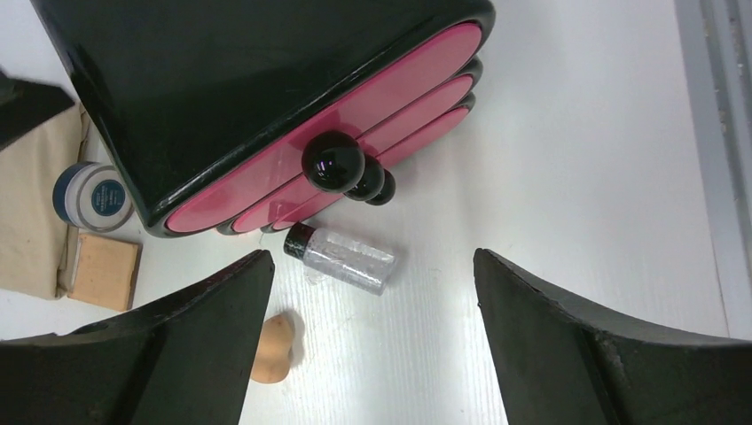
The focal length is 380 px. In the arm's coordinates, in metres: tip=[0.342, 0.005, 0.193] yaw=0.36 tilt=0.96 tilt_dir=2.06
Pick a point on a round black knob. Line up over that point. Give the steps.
Round black knob: pixel (372, 183)
Spot straight below the gripper: (411, 247)
Gap right in the picture ≈ -0.015 m
Gap up in the picture ≈ 0.041 m
Picture right, in the arm's axes = (cos(yaw), sin(yaw)) = (cos(0.36), sin(0.36)) = (0.936, 0.352)
Picture up, in the arm's axes = (-sin(yaw), cos(yaw)) = (-0.352, 0.936)
Move = gap right * picture right + gap up * picture up = -0.015 * (0.936, 0.352) + 0.041 * (-0.352, 0.936) = (-0.028, 0.033) m
Goal = tip + move = (0.342, 0.005) + (-0.028, 0.033) = (0.314, 0.038) m
Length of the move = sqrt((-0.028)^2 + 0.033^2) = 0.043 m
Lined up to begin with (within 0.02 m)? 0.043 >= 0.02, so no
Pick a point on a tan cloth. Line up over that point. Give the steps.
Tan cloth: pixel (37, 256)
Spot straight below the gripper: (411, 247)
Gap right in the picture ≈ -0.369 m
Gap up in the picture ≈ -0.012 m
Picture right, in the arm's axes = (cos(yaw), sin(yaw)) = (cos(0.36), sin(0.36)) = (0.936, 0.352)
Picture up, in the arm's axes = (-sin(yaw), cos(yaw)) = (-0.352, 0.936)
Move = gap right * picture right + gap up * picture up = -0.369 * (0.936, 0.352) + (-0.012) * (-0.352, 0.936) = (-0.341, -0.141) m
Goal = tip + move = (0.342, 0.005) + (-0.341, -0.141) = (0.001, -0.136) m
Length of the move = sqrt((-0.341)^2 + (-0.141)^2) = 0.369 m
Lined up to begin with (within 0.02 m)? 0.369 >= 0.02, so no
